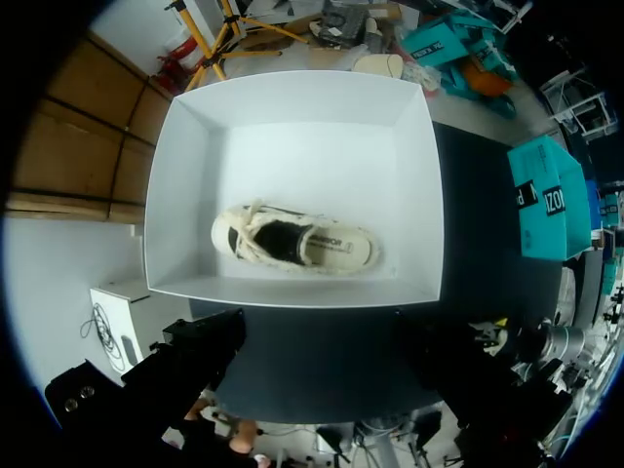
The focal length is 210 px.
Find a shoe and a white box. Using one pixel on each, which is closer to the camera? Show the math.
Shoe: at (256, 233), depth ≈ 27.8 cm
White box: at (336, 145), depth ≈ 34.4 cm
Compare the depths: 27.8 < 34.4
Closer to the camera: shoe
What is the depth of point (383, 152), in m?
0.344
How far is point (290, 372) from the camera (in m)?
0.346
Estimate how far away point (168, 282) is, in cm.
25.2
